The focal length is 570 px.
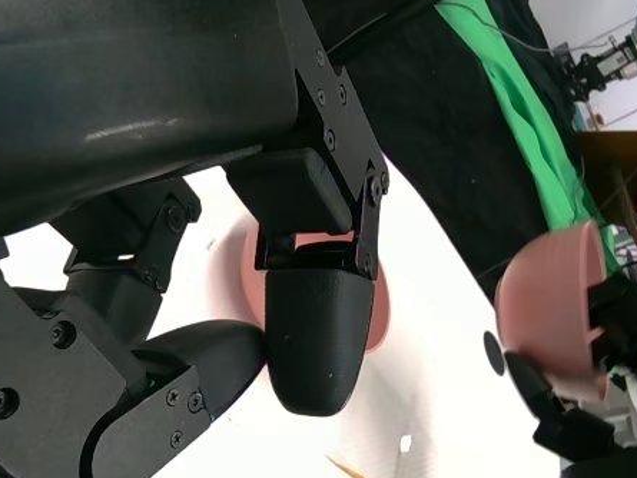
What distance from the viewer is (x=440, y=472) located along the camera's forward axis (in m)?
0.480

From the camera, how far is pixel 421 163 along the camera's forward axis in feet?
3.396

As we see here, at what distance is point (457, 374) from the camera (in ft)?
1.944

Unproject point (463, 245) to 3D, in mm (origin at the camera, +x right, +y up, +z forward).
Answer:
(269, -13, 1064)

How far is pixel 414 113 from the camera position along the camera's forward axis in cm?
99.9

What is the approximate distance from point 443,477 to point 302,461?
7.62 inches

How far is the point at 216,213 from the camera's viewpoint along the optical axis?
1.217 feet

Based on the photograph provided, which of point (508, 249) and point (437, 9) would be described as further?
point (508, 249)

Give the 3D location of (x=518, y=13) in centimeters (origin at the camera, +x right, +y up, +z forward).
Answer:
(42.2, 47.4, 122.7)

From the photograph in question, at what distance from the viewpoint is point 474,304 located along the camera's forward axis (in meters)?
0.726

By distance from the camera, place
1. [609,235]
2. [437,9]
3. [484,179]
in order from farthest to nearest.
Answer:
[609,235] > [484,179] > [437,9]

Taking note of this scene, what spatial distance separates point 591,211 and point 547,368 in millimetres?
880

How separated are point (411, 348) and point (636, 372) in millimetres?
236

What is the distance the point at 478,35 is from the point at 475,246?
36.7cm

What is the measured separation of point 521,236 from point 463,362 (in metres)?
0.457

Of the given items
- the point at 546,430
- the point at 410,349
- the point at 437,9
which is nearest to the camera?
the point at 546,430

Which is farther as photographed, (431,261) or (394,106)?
(394,106)

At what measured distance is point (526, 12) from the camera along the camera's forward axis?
128.1 centimetres

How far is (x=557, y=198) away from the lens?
3.140ft

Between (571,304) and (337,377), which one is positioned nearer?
(337,377)

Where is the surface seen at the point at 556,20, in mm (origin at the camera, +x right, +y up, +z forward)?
(779, 715, 1910)

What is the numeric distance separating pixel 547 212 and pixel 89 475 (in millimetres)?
970

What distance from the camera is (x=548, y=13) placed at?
1906 millimetres
